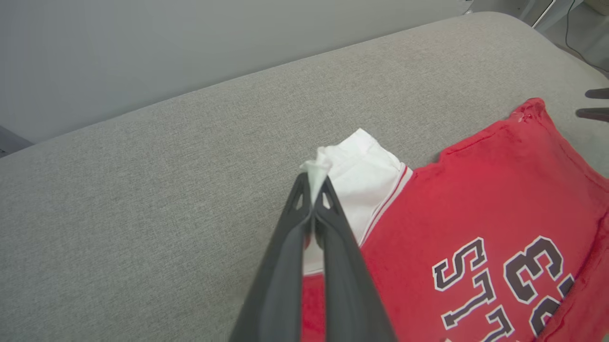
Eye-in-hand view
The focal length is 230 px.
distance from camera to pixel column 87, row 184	0.221 m
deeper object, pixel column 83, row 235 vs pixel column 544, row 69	pixel column 544, row 69
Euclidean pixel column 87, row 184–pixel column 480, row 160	0.423 m
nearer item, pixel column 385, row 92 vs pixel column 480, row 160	pixel column 480, row 160
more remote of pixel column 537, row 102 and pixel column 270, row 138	pixel column 537, row 102
